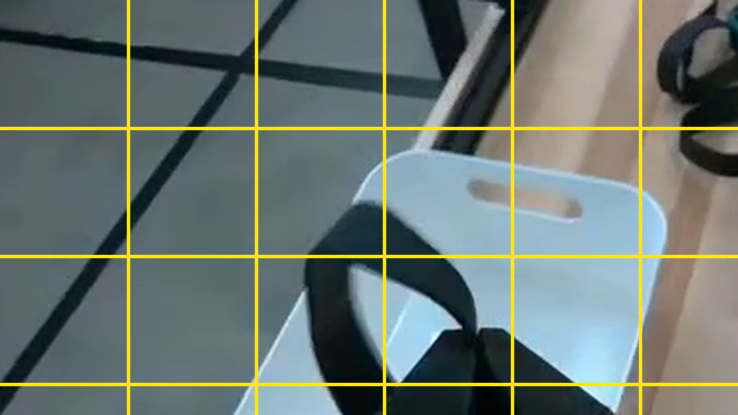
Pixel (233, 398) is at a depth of 4.6 feet.
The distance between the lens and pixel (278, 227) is 5.4 feet.
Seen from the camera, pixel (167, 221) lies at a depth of 5.9 feet.
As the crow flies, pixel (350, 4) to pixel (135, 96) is 2.5 feet.
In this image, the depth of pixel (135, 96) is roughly 7.2 feet.
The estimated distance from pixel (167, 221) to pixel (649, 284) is 5.5 feet.
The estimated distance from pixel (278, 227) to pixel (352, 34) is 2.3 feet.
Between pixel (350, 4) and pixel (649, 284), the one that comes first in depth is pixel (649, 284).
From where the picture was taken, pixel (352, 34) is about 6.5 feet away.
